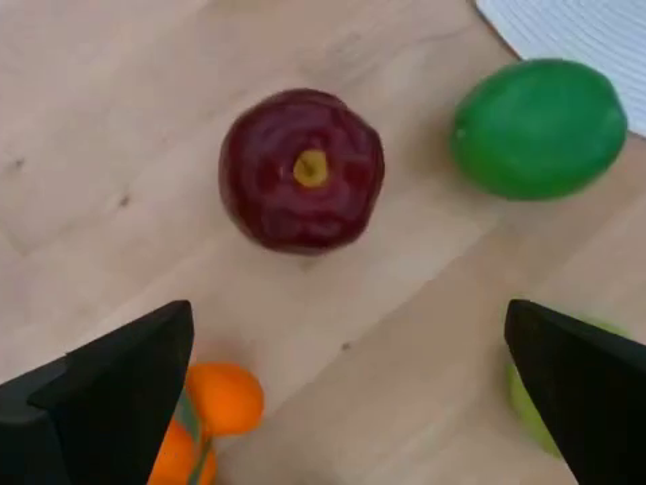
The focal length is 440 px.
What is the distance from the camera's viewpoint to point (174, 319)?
9.3 cm

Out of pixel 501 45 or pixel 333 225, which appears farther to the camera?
pixel 501 45

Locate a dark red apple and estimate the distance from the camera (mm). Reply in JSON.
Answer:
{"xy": [302, 171], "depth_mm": 152}

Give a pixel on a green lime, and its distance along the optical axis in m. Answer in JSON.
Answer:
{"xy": [540, 128], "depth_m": 0.193}

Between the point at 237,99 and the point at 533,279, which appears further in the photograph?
the point at 533,279

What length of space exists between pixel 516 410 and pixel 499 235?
97mm

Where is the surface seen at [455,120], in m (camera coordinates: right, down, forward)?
(0.063, -0.058, 0.211)

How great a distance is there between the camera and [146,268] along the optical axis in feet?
0.704

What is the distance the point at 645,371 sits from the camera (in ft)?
0.227

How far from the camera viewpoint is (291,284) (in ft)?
0.758

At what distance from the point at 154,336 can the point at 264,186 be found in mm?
76

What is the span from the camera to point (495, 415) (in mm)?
261

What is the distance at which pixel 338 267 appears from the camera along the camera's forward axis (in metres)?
0.236

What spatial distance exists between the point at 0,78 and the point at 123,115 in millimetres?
56

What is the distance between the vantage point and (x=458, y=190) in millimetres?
249

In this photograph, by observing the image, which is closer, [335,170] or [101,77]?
[335,170]

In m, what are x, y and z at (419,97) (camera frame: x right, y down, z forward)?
(0.053, -0.080, 0.242)

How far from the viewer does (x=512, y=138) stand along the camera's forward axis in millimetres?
195

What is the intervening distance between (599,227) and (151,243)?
0.856 ft
